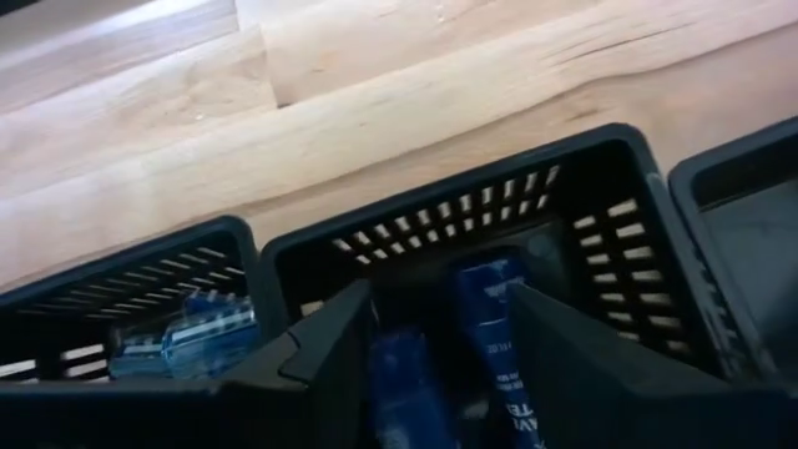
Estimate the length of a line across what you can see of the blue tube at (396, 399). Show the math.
Real span ≈ 2.2 cm
Edges: (372, 408), (436, 387)
Apparent span = √((436 - 372)² + (408 - 387)²) = 67 px
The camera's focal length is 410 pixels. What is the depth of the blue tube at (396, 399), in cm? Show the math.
Distance = focal length × real span / apparent span = 410 × 2.2 / 67 = 13.5 cm
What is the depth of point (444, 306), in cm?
15.6
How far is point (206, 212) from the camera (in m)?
0.181
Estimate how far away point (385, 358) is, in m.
0.136
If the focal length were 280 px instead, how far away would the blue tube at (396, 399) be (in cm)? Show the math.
Distance = focal length × real span / apparent span = 280 × 2.2 / 67 = 9.2 cm
